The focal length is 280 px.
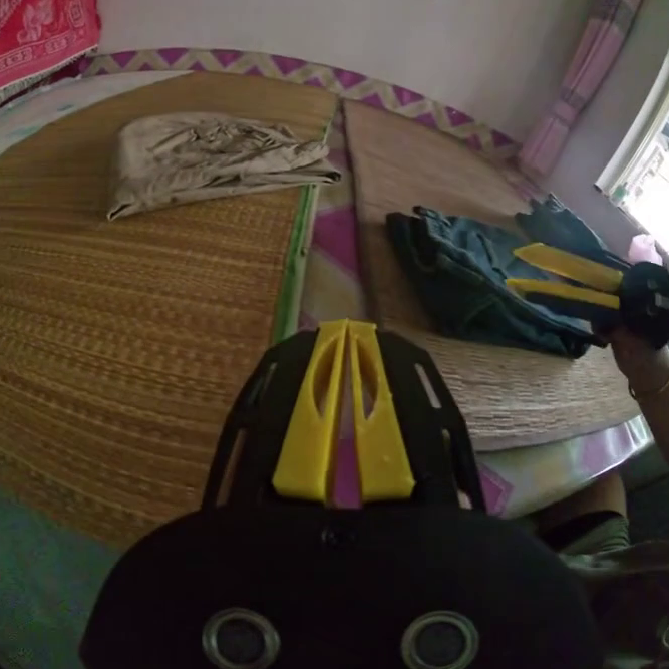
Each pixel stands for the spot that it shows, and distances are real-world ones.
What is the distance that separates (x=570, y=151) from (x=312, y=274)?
2.228 m

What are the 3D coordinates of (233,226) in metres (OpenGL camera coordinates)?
(-0.156, 0.163, -0.405)

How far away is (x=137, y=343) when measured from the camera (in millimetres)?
262

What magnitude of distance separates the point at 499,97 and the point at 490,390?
2251 mm

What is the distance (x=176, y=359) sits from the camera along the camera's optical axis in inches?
10.53

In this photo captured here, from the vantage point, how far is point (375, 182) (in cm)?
66.5

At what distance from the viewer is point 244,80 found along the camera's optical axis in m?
1.167

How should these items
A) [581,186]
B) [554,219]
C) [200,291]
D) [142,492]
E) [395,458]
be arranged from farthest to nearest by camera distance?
[581,186] > [554,219] > [200,291] > [142,492] > [395,458]

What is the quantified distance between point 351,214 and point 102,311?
0.469 m

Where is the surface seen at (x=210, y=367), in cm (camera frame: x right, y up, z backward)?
(-12.5, -3.4, -27.5)

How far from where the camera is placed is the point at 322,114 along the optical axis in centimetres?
96.8

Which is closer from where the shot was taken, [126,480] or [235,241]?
[126,480]

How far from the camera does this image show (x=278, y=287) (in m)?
0.359

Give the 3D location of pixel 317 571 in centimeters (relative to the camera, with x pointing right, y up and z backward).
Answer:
(-0.4, -4.4, -4.3)

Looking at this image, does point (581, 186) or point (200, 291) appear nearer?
point (200, 291)

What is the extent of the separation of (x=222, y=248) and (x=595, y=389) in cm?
75.5

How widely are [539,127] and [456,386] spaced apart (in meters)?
2.246

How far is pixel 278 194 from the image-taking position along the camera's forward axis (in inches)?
19.01

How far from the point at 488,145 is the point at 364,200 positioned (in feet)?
6.376

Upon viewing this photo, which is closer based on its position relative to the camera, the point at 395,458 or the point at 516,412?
the point at 395,458

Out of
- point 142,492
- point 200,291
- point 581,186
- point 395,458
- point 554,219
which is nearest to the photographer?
point 395,458

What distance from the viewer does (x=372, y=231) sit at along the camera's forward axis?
510 millimetres

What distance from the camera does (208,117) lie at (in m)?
0.561
